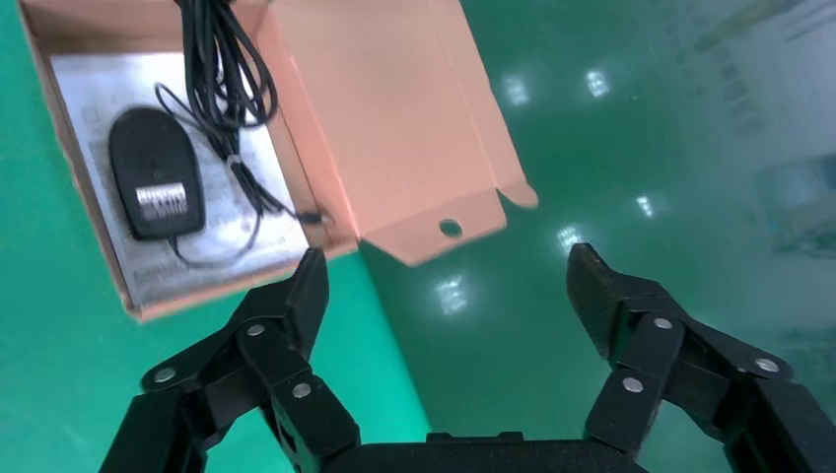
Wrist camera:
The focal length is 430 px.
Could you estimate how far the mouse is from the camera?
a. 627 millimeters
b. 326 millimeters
b.
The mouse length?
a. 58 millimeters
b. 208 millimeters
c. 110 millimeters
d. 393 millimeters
c.
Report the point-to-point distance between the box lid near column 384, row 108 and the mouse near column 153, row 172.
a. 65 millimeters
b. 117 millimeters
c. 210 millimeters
c.
